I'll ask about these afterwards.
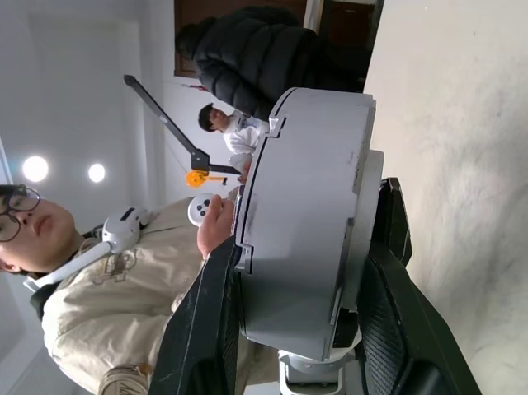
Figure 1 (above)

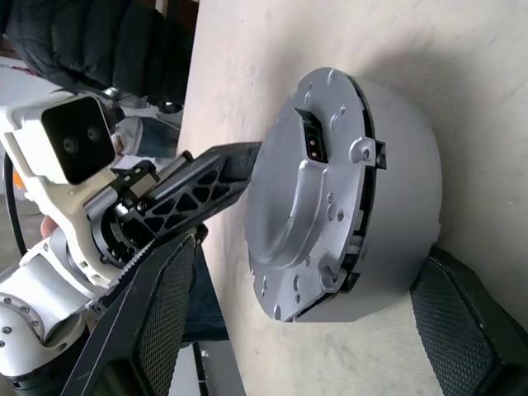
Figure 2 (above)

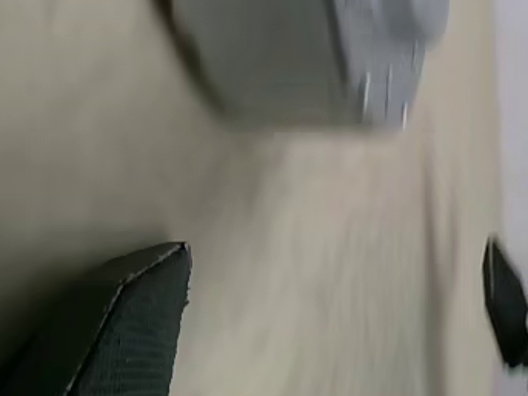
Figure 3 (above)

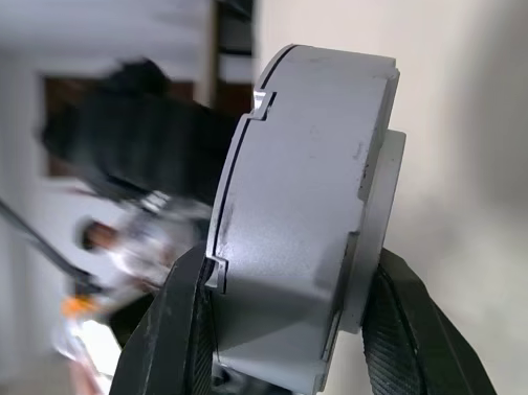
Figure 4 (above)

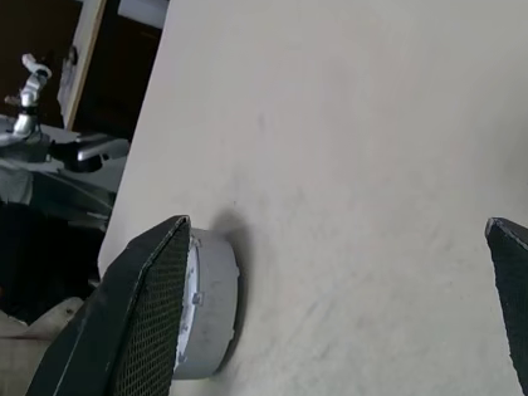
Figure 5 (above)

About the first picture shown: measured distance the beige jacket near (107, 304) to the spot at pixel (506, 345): 691 millimeters
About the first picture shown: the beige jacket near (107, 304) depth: 686 millimeters
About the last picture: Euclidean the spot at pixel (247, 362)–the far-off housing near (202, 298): 41 millimeters
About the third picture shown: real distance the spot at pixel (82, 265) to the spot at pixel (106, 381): 22 millimeters
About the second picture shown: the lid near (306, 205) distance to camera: 91 millimeters
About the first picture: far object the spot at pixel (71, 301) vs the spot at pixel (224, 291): The spot at pixel (71, 301)
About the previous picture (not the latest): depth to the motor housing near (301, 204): 74 millimeters
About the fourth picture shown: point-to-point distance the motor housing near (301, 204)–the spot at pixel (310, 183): 4 millimeters
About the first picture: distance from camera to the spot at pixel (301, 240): 75 millimeters
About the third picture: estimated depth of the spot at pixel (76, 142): 85 millimeters
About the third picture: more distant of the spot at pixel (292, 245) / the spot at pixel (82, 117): The spot at pixel (292, 245)
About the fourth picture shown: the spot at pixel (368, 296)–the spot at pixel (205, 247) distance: 34 millimeters
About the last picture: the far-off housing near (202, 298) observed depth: 275 millimeters
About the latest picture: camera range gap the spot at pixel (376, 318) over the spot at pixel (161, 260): 97 millimeters
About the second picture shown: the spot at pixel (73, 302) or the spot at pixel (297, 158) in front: The spot at pixel (297, 158)
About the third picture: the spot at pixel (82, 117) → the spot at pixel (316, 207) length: 89 millimeters
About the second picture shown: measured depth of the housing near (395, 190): 80 millimeters
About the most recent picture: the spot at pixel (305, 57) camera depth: 283 millimeters
